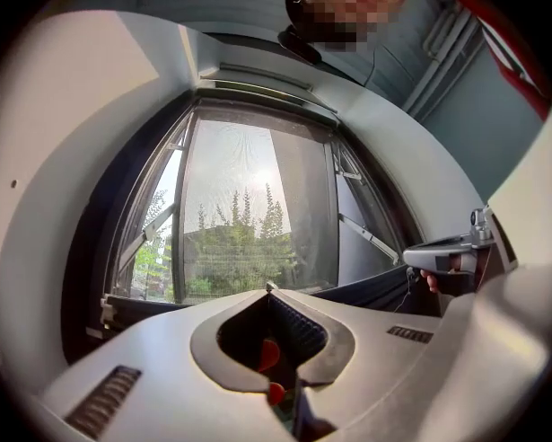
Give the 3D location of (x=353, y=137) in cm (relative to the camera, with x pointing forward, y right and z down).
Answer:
(53.7, 36.8, -39.9)

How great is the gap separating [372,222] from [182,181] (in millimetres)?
707

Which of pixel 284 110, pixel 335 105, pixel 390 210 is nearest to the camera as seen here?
pixel 390 210

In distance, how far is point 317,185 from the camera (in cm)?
64.2

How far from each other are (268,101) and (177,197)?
0.54 meters

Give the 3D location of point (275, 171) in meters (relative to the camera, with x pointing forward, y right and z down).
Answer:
(0.559, -0.003, -0.214)

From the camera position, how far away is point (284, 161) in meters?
0.58

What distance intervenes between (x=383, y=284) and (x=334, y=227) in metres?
0.39

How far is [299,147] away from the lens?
0.62 meters

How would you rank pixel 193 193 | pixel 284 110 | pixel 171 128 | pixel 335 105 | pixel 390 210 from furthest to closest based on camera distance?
pixel 335 105
pixel 284 110
pixel 193 193
pixel 390 210
pixel 171 128

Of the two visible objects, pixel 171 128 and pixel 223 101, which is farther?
pixel 223 101

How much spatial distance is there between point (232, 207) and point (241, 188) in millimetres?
85

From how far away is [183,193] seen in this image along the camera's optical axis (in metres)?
0.40

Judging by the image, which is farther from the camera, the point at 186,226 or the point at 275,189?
the point at 275,189

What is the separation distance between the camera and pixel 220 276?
17.94 inches

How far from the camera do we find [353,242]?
56.2cm

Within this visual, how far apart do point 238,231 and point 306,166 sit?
43.9cm

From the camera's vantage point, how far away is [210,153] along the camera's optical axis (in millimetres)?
462

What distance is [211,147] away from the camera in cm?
46.4

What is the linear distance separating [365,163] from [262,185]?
0.43 m

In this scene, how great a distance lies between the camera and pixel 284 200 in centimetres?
56.8

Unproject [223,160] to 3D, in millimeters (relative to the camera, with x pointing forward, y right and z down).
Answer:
(480, -205, -237)

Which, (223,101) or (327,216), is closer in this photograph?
(223,101)
